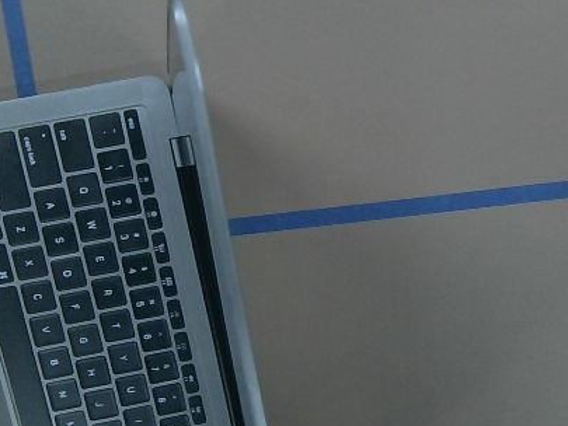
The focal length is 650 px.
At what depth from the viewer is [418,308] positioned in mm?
373

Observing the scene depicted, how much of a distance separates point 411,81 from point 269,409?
20.5 cm

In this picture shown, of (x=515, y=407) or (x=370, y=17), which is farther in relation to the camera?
(x=515, y=407)

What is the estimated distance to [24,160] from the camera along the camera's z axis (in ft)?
1.116

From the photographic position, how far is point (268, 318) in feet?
1.231

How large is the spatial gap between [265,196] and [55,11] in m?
0.148

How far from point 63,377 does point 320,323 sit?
0.142m

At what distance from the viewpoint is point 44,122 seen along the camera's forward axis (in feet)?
1.117

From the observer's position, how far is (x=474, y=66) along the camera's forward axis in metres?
0.354

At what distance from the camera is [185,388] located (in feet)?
1.182

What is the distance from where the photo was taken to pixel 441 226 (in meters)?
0.367

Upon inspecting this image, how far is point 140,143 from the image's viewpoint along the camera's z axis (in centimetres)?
34.5

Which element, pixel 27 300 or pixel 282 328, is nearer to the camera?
pixel 27 300

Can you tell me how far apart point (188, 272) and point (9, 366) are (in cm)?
10.6

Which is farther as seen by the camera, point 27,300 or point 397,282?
point 397,282

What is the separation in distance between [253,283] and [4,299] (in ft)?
0.426

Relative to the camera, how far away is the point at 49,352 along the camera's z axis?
35.0cm

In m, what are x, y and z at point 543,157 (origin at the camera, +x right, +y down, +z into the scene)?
(0.146, -0.031, 0.360)

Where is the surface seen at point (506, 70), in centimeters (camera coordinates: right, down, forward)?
(12.3, -7.9, 35.4)

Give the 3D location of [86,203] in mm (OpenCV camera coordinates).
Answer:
(-102, -5, 344)

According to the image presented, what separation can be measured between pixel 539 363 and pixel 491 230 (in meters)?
0.086
